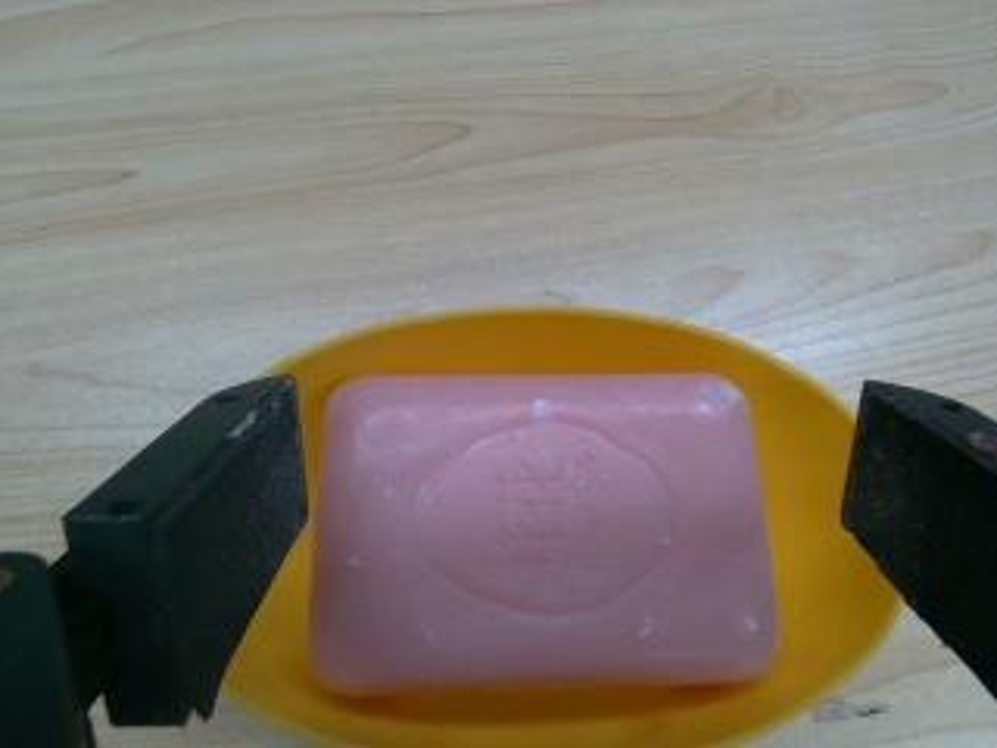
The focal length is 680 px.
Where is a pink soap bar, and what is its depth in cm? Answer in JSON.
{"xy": [543, 543], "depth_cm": 10.9}
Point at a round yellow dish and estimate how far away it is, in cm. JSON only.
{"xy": [490, 341], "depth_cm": 12.7}
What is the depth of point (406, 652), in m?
0.105
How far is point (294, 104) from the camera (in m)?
0.208
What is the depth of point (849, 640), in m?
0.109
